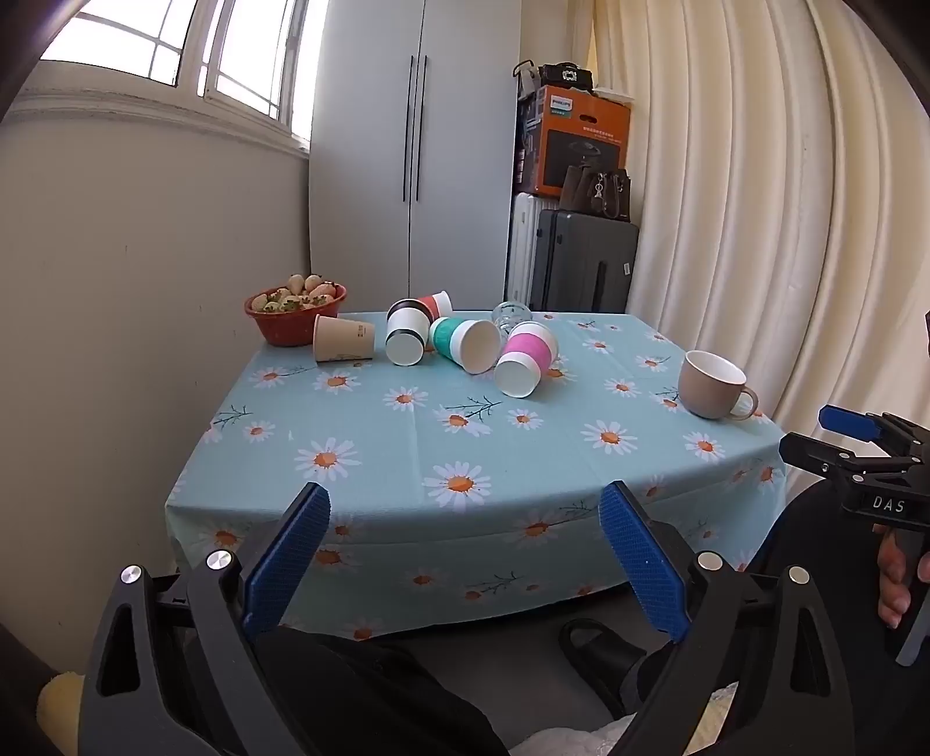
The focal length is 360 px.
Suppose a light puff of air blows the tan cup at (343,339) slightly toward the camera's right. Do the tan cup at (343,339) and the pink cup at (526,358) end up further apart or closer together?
closer together
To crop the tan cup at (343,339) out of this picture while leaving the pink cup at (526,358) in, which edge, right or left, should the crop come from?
left
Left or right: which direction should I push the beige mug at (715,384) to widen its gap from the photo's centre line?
right
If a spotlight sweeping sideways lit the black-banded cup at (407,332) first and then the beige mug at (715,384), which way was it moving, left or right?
right
